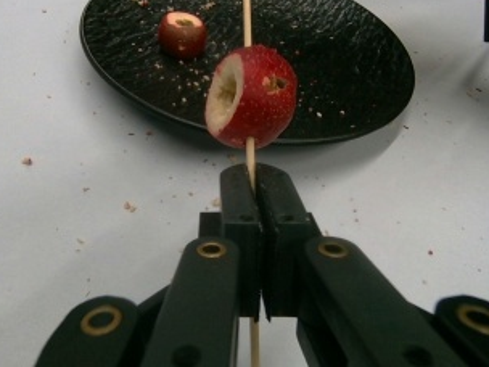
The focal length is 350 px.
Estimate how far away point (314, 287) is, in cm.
6.5
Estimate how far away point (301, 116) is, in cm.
18.5
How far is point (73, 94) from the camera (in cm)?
19.6
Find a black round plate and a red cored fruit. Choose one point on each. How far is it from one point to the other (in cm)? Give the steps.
Black round plate: pixel (345, 52), depth ≈ 24.0 cm
Red cored fruit: pixel (251, 92), depth ≈ 8.3 cm
Offset in the image plane ≈ 10.3 cm
Depth offset = 24.0 − 8.3 = 15.7 cm
Total distance = √(offset in the image plane² + depth offset²) = √(10.3² + 15.7²) = 18.8 cm
